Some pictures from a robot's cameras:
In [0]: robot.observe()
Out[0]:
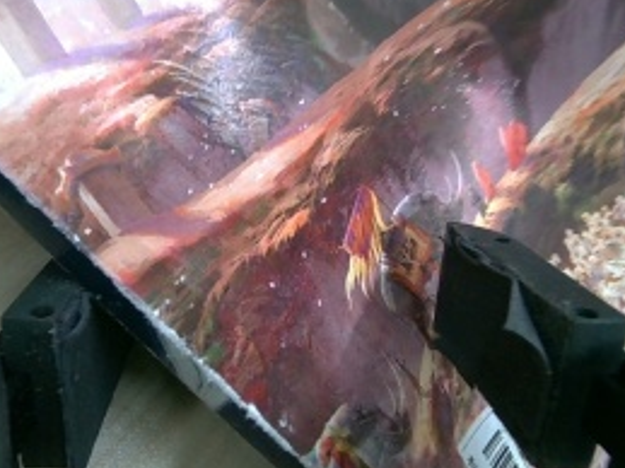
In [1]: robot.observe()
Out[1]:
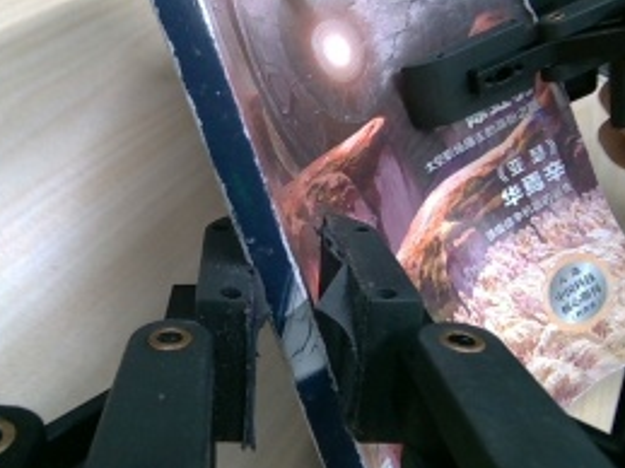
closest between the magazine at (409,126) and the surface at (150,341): The surface at (150,341).
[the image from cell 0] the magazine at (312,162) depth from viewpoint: 92 mm.
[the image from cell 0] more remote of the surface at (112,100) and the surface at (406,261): The surface at (406,261).
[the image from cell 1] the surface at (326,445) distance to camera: 94 mm.
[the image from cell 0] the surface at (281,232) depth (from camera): 84 mm.
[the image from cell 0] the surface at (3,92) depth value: 67 mm.
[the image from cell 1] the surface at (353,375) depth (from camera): 81 mm.
